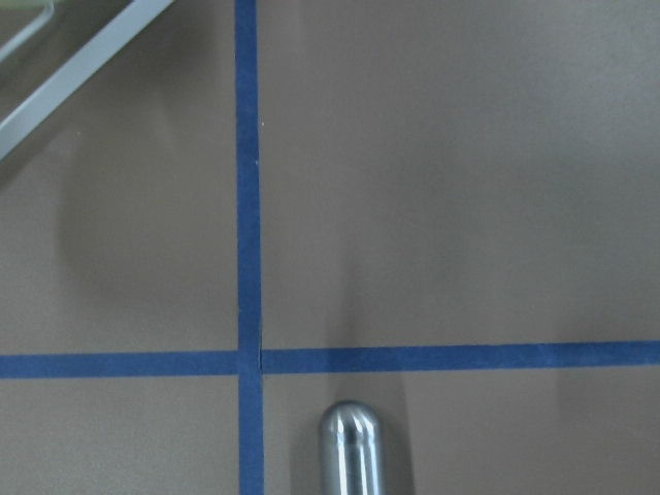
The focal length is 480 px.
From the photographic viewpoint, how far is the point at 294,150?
20.6 centimetres

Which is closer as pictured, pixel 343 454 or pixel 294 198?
pixel 343 454

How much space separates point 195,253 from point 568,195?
158mm

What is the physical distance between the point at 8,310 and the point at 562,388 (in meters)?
0.232

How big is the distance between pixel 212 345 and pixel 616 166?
18.4 cm

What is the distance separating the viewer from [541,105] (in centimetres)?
20.4

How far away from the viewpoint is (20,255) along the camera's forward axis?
0.205 m

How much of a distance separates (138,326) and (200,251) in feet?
0.132

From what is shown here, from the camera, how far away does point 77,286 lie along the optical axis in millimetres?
203

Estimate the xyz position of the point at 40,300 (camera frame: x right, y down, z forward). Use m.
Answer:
(-0.123, 0.021, 0.203)

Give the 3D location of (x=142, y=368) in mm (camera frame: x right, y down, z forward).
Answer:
(-78, 49, 198)

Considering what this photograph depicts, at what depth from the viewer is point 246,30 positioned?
212 millimetres

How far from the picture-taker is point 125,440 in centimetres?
19.6

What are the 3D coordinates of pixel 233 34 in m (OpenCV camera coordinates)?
(-0.043, -0.095, 0.212)

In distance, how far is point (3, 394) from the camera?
7.84 inches

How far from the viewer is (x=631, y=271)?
19.6 centimetres

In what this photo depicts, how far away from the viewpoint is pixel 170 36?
8.38 inches

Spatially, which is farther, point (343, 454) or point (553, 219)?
point (553, 219)

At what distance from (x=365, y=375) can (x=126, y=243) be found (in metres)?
0.115

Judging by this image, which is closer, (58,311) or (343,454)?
(343,454)

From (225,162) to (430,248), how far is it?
0.310ft
